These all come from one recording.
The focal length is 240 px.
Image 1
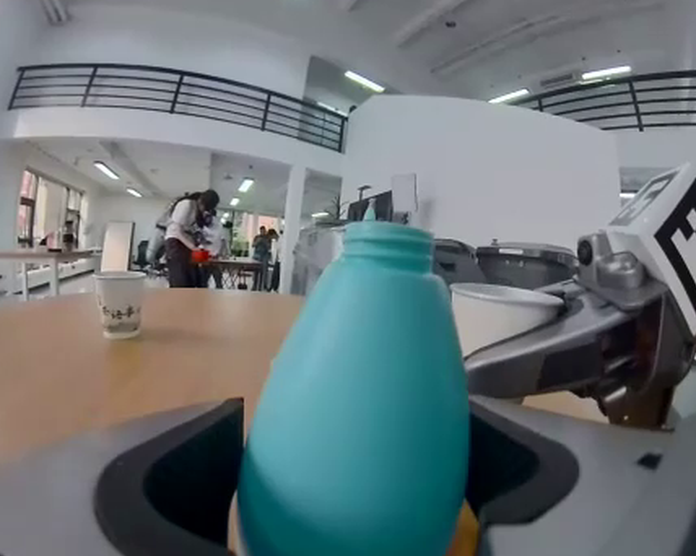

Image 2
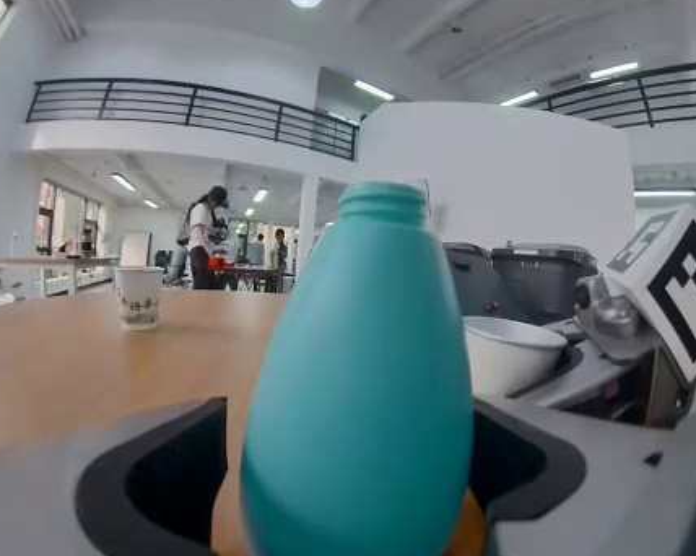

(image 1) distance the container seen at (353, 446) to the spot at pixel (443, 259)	3.1 feet
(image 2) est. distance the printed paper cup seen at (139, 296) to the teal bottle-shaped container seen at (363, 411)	1.2 feet
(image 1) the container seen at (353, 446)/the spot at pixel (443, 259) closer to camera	The container seen at (353, 446)
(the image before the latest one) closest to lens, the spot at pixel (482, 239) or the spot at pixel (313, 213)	The spot at pixel (482, 239)
